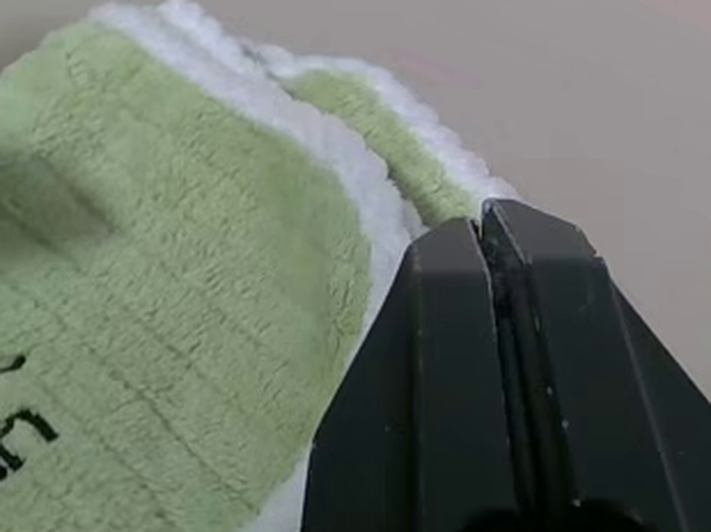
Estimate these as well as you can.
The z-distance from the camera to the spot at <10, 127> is 0.20 m.
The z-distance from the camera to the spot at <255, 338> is 0.16 m.
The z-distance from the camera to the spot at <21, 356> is 0.17 m.
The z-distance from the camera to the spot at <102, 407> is 0.16 m.
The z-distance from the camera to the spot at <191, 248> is 0.18 m.
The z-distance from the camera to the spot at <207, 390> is 0.15 m.
